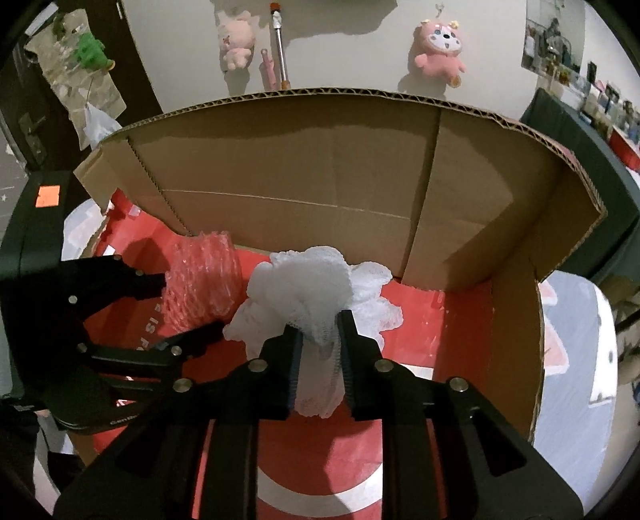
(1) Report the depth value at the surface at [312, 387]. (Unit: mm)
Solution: 115
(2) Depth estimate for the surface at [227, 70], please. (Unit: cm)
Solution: 82.6
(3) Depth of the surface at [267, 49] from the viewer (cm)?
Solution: 70.7
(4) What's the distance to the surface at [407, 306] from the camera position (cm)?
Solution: 17.7
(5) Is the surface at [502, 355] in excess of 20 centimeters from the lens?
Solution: nope
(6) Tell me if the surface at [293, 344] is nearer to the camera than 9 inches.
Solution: yep
